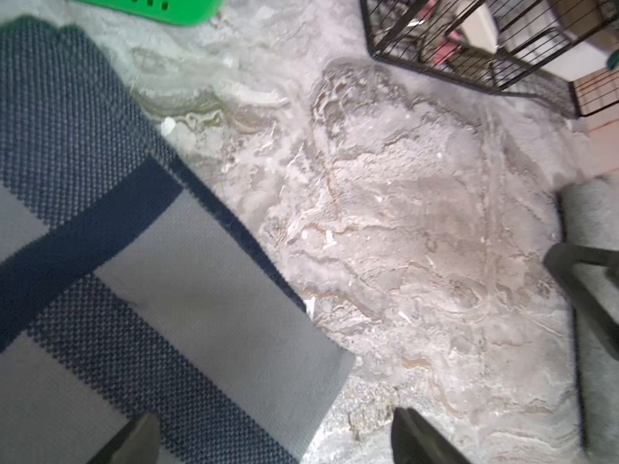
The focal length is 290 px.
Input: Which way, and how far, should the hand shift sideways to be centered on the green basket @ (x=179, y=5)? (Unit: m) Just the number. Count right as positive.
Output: -0.051
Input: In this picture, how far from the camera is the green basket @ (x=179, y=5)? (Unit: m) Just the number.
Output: 0.154
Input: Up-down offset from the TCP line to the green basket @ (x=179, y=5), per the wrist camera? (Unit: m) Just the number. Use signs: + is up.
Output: 0.127
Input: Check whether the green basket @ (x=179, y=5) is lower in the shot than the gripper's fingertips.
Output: no
